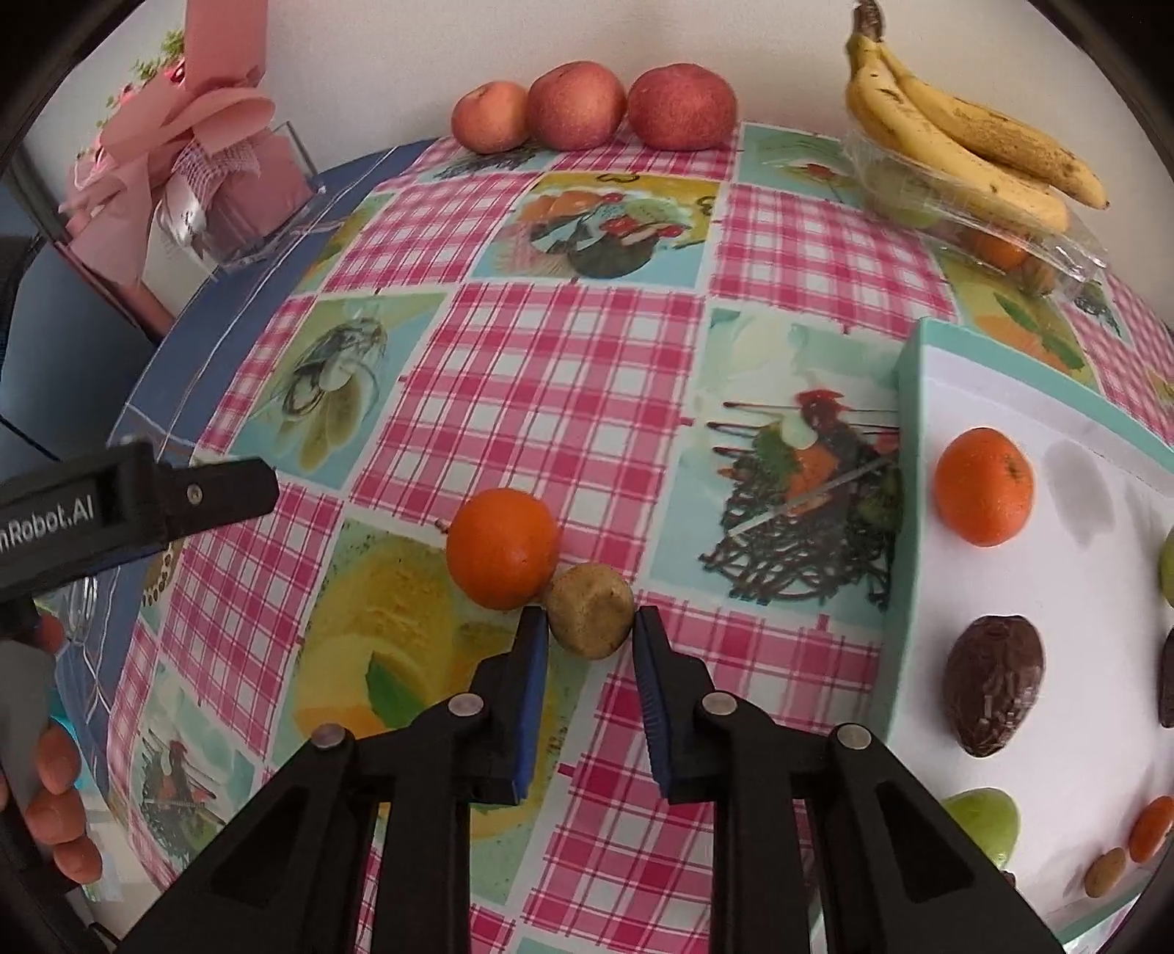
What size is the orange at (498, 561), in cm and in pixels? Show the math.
True span ≈ 3.4 cm
Edge pixels: (487, 607), (516, 490)
Span in pixels = √((516 - 487)² + (607 - 490)²) = 121 px
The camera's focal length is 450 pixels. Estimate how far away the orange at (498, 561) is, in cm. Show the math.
Depth = focal length · true span / span in pixels = 450 · 3.4 / 121 = 12.6 cm
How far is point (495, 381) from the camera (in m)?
0.18
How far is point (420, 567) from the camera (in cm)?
15.4
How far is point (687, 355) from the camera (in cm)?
16.6
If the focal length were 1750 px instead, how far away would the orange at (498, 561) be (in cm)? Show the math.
Depth = focal length · true span / span in pixels = 1750 · 3.4 / 121 = 49.2 cm
